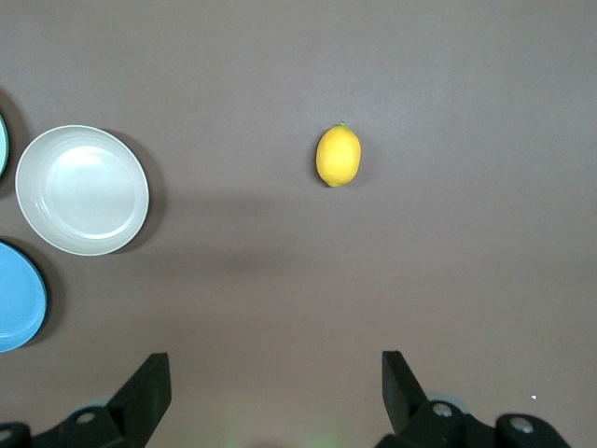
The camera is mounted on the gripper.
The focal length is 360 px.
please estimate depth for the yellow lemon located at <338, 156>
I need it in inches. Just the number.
19.7
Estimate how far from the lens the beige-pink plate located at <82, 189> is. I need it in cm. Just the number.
56.3
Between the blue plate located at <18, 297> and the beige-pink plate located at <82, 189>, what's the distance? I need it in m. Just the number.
0.219
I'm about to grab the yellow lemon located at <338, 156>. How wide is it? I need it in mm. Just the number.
65
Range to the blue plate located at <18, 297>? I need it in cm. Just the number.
59.3
